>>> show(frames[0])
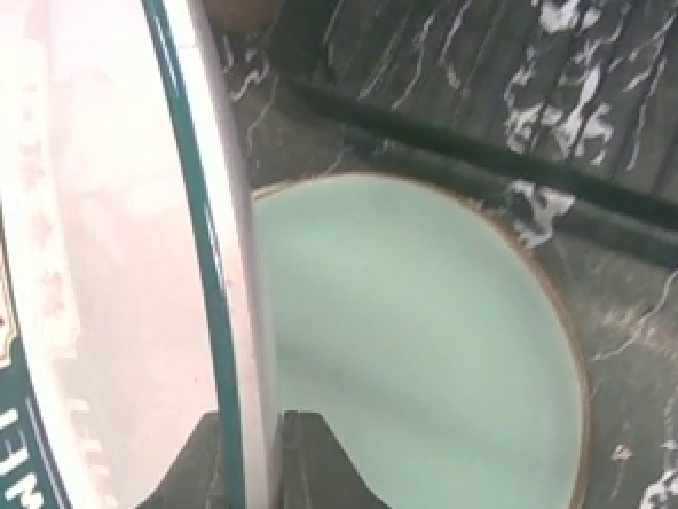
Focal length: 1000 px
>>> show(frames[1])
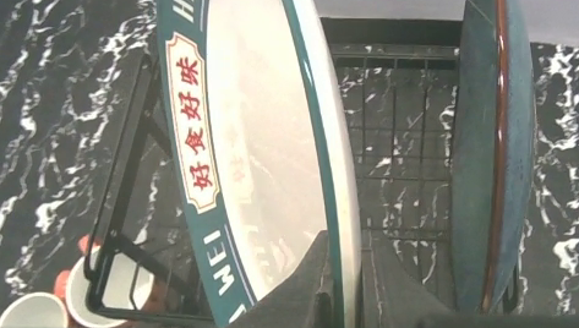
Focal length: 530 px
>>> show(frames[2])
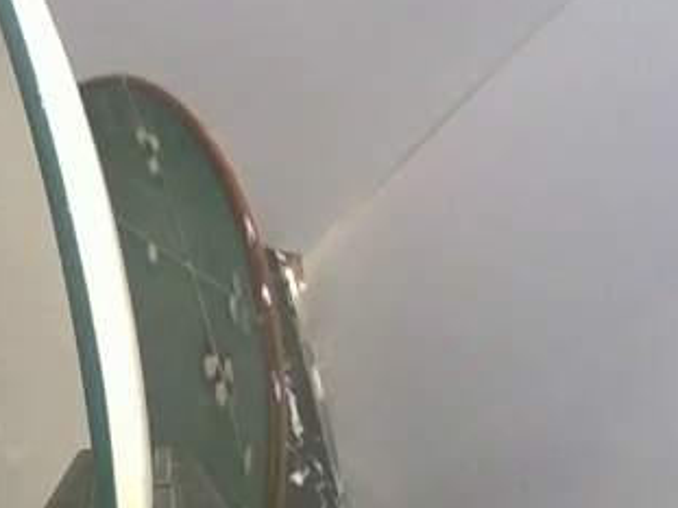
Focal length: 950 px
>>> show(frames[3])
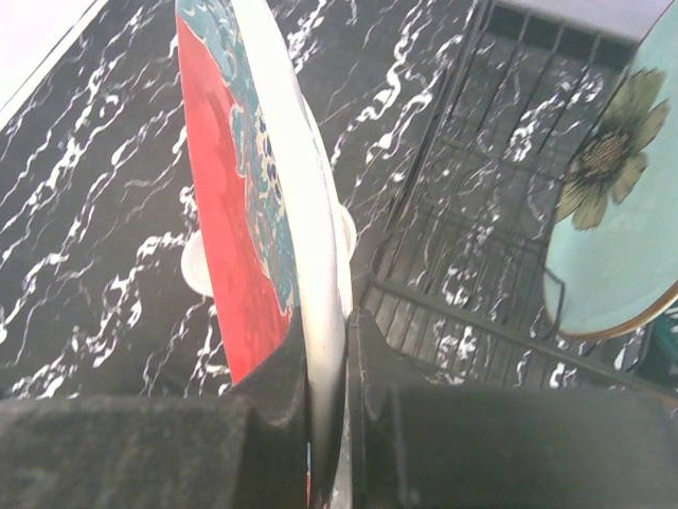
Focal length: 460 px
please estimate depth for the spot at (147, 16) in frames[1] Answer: 0.797 metres
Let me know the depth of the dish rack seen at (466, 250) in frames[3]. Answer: 0.508 metres
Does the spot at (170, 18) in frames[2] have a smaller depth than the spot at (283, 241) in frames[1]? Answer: no
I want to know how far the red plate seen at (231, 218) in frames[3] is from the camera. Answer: 0.242 metres
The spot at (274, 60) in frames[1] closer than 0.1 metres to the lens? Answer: no
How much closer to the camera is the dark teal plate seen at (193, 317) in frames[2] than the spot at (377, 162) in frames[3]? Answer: 0.252 metres
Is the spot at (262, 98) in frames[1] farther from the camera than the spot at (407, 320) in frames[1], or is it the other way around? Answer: the spot at (262, 98) in frames[1]
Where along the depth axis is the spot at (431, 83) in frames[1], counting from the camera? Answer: 0.669 metres
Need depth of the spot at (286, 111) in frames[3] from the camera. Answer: 0.104 metres
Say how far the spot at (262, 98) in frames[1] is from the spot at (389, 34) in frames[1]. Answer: 0.490 metres
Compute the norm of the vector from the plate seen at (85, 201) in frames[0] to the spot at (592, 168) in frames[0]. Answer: 0.266 metres
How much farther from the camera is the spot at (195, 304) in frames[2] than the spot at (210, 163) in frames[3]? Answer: 0.039 metres
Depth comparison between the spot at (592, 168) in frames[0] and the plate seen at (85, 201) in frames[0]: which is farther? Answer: the spot at (592, 168) in frames[0]
